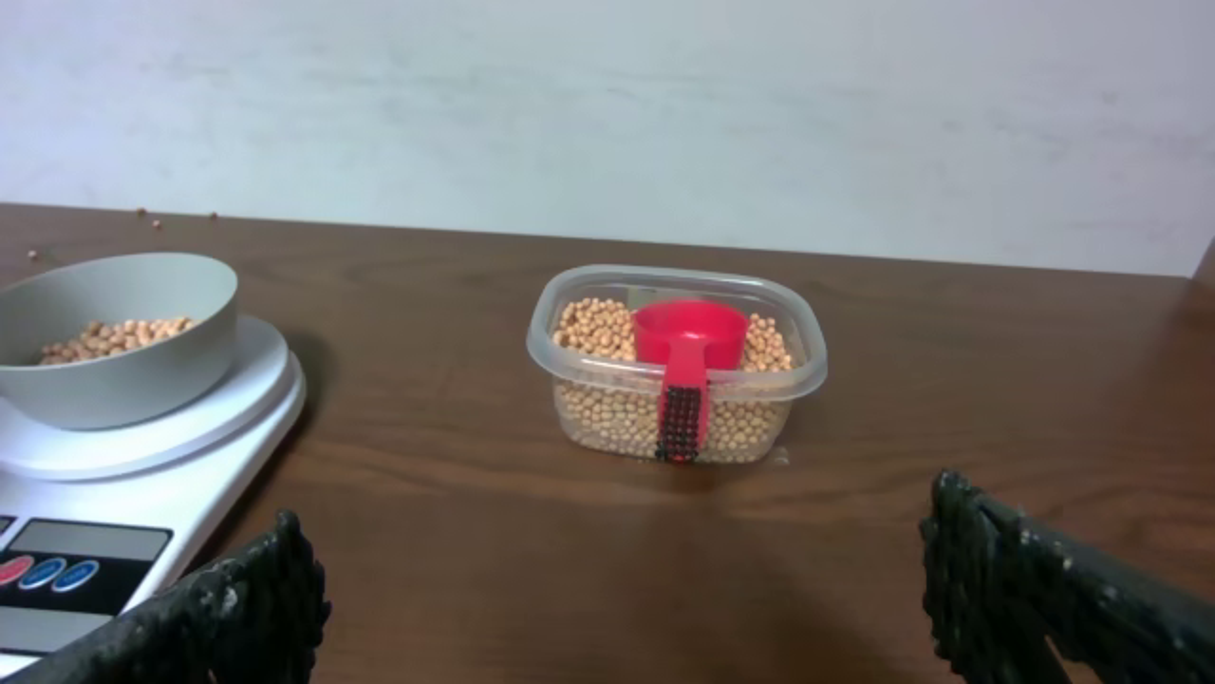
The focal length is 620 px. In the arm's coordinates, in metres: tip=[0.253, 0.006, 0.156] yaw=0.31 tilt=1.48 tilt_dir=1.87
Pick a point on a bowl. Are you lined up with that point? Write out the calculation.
Bowl: pixel (111, 390)
Going straight down, the gripper lands: below the picture
Error right in the picture: about -0.219 m
Error up in the picture: about 0.165 m
Picture right, in the arm's axes = (cos(yaw), sin(yaw)) = (cos(0.31), sin(0.31)) = (0.952, 0.305)
Picture up, in the arm's axes = (-sin(yaw), cos(yaw)) = (-0.305, 0.952)
Move = error right * picture right + error up * picture up = -0.219 * (0.952, 0.305) + 0.165 * (-0.305, 0.952) = (-0.259, 0.090) m
Target = tip + move = (0.253, 0.006) + (-0.259, 0.090) = (-0.006, 0.096) m
Length of the move = sqrt((-0.259)^2 + 0.090^2) = 0.274 m
Lined up (within 0.02 m)? 0.274 >= 0.02, so no
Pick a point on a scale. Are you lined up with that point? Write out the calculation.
Scale: pixel (120, 494)
Going straight down, the gripper lands: below the picture
Error right in the picture: about -0.216 m
Error up in the picture: about 0.145 m
Picture right, in the arm's axes = (cos(yaw), sin(yaw)) = (cos(0.31), sin(0.31)) = (0.952, 0.305)
Picture up, in the arm's axes = (-sin(yaw), cos(yaw)) = (-0.305, 0.952)
Move = error right * picture right + error up * picture up = -0.216 * (0.952, 0.305) + 0.145 * (-0.305, 0.952) = (-0.250, 0.072) m
Target = tip + move = (0.253, 0.006) + (-0.250, 0.072) = (0.003, 0.078) m
Length of the move = sqrt((-0.250)^2 + 0.072^2) = 0.260 m
Lined up (within 0.02 m)? 0.260 >= 0.02, so no
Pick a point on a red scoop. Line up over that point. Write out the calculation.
Red scoop: pixel (697, 322)
Going straight down, the gripper lands: below the picture
Error right in the picture: about 0.061 m
Error up in the picture: about 0.255 m
Picture right, in the arm's axes = (cos(yaw), sin(yaw)) = (cos(0.31), sin(0.31)) = (0.952, 0.305)
Picture up, in the arm's axes = (-sin(yaw), cos(yaw)) = (-0.305, 0.952)
Move = error right * picture right + error up * picture up = 0.061 * (0.952, 0.305) + 0.255 * (-0.305, 0.952) = (-0.020, 0.261) m
Target = tip + move = (0.253, 0.006) + (-0.020, 0.261) = (0.233, 0.267) m
Length of the move = sqrt((-0.020)^2 + 0.261^2) = 0.262 m
Lined up before moving (within 0.02 m)? 0.262 >= 0.02, so no
